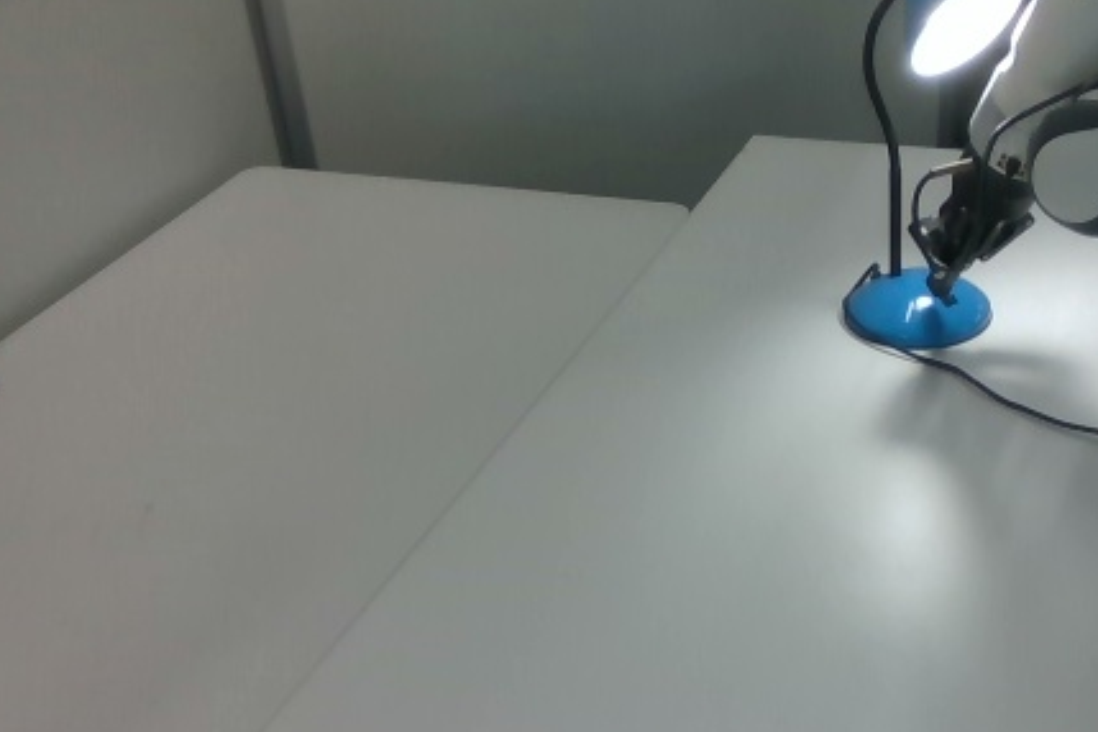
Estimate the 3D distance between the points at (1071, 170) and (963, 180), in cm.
20.3
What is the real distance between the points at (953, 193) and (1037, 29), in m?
0.182
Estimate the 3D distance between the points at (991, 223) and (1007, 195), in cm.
6.8
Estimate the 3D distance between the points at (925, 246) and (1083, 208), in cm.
23.8
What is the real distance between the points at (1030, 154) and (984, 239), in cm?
22.6
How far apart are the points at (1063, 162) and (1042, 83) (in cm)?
11.0
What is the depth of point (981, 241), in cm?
139.6
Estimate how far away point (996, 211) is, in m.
1.328
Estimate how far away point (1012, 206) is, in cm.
132.4
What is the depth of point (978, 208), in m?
1.331
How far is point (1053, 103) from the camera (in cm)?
122.3
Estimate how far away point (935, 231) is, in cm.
136.8
